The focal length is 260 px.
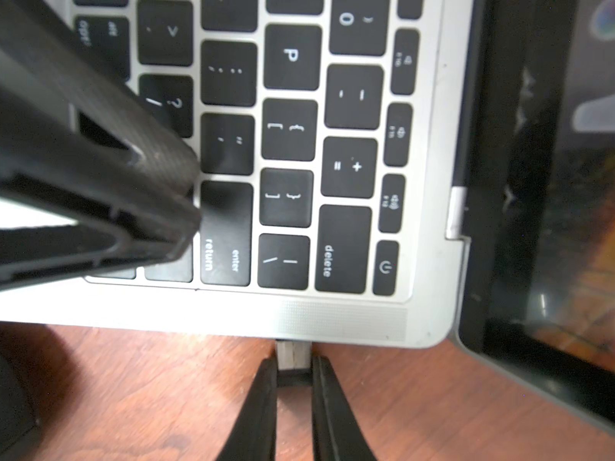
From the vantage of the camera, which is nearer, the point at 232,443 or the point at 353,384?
the point at 232,443

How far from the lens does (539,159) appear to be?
78mm

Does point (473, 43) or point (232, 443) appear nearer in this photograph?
point (232, 443)

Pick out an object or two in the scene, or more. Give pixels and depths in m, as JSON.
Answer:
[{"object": "wireless mouse receiver", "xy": [293, 356], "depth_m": 0.091}, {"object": "laptop", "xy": [339, 320], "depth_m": 0.089}]

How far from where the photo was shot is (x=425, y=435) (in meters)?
0.102

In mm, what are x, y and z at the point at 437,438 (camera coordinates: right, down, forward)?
(50, 75, 102)

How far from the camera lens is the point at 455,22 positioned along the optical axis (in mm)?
77

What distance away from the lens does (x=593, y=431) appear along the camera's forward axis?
4.04 inches

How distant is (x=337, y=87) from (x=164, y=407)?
12.4 cm

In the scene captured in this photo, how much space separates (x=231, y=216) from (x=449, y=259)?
7.3 cm

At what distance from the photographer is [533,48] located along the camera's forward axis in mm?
73

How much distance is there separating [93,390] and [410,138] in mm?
142

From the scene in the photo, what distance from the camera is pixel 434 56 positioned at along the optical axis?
7.8 cm

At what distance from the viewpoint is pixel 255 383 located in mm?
80

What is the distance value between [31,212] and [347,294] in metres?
0.111

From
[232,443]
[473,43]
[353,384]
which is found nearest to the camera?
[232,443]

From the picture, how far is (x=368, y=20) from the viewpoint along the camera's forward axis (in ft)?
0.251

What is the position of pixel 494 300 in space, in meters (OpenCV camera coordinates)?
(0.062, 0.022, 0.088)
